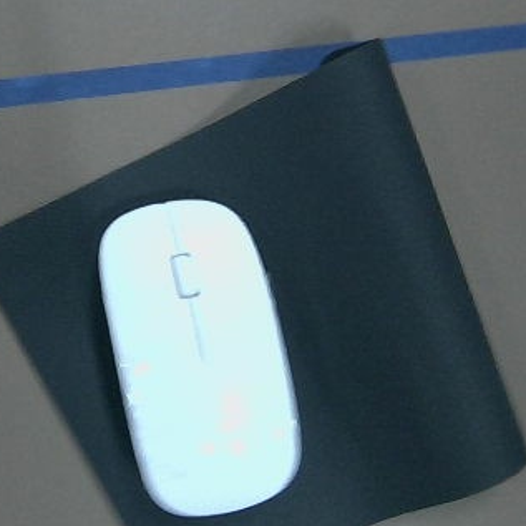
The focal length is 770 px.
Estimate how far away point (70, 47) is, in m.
0.280
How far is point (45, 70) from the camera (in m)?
0.279
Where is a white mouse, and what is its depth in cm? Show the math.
Pixel: (199, 352)
Opposite edges: (169, 201), (231, 510)
Apparent size = sqrt((231 - 169)^2 + (510 - 201)^2) = 315 px
Physical size: about 11.0 cm
Depth = focal length * physical size / apparent size = 770 * 11.0 / 315 = 26.9 cm
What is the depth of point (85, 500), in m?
0.284
